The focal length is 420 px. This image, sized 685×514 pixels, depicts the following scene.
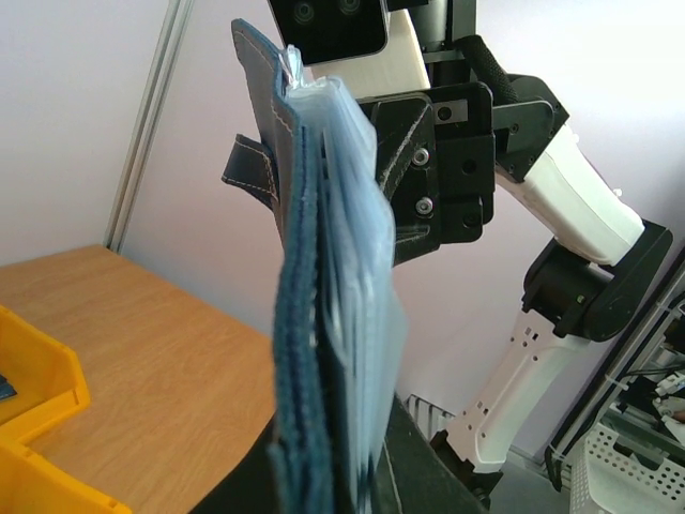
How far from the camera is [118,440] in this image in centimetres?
49.6

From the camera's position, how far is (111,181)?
33.50 inches

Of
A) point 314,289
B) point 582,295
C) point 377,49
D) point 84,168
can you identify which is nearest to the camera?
point 314,289

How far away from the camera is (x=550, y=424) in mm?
793

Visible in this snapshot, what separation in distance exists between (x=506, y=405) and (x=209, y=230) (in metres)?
0.651

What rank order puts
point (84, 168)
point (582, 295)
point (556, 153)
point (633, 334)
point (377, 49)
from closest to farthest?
point (377, 49) < point (556, 153) < point (582, 295) < point (633, 334) < point (84, 168)

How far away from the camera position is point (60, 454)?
45.3cm

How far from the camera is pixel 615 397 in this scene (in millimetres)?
733

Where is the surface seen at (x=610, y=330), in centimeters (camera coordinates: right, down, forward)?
(27.2, 7.6, 41.5)

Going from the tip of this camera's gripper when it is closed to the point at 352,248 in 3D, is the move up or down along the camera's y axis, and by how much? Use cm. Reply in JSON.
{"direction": "up", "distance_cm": 3.5}

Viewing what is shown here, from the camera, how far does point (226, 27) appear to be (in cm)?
78.1

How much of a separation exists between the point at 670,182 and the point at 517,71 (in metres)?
0.304

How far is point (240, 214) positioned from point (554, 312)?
24.10 inches

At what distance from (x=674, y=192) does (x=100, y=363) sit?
92.1 cm

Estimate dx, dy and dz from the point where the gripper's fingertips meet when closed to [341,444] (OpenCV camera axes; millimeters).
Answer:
(0, -4, -31)

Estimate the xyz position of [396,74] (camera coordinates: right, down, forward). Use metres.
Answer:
(0.025, -0.079, 0.184)

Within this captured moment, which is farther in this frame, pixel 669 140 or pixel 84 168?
pixel 84 168

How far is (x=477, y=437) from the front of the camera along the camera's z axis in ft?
1.562

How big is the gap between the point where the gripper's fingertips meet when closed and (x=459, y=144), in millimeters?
134

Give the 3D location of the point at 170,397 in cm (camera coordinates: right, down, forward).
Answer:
(-23.8, 20.4, 59.0)

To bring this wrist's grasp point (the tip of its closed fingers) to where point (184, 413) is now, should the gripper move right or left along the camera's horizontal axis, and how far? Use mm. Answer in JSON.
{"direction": "left", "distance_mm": 213}

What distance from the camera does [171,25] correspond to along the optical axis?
0.783 meters

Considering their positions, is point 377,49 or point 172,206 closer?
point 377,49

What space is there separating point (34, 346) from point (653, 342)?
0.912 meters

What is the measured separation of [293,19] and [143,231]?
85.3 cm

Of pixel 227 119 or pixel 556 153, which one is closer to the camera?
pixel 556 153

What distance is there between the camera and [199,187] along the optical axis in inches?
33.79
